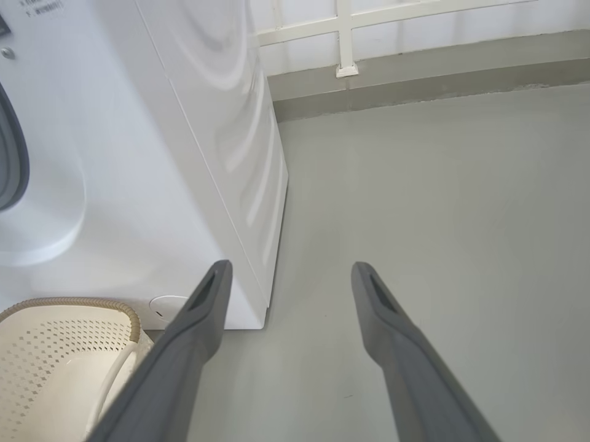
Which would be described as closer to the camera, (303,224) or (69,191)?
(69,191)

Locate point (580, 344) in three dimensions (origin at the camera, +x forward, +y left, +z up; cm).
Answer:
(36.0, -34.9, -15.0)

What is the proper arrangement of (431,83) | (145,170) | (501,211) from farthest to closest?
(431,83) > (501,211) > (145,170)

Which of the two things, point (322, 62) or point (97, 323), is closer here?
point (97, 323)

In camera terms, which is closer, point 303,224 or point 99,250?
point 99,250

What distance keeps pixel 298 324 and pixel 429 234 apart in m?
0.280

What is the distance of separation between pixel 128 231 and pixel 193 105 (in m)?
0.149

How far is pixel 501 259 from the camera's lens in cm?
47.2

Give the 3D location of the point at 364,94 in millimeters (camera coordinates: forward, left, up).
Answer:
(927, -216, 387)

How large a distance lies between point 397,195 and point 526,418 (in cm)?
41.4

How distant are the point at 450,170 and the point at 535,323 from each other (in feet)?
1.181

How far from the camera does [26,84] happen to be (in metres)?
0.222

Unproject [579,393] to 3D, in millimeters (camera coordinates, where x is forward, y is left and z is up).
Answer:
(324, -317, -191)

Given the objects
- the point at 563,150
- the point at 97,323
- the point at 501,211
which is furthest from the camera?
the point at 563,150

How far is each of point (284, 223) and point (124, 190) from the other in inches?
15.77

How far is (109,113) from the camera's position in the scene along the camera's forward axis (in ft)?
0.717

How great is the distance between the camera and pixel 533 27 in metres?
0.928

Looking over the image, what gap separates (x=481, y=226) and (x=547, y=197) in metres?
0.143

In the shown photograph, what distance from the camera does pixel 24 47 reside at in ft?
0.660

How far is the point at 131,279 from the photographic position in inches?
14.67

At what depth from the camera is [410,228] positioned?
560 millimetres

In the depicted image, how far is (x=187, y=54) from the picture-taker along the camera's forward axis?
0.273 m

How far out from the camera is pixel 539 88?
0.840 metres
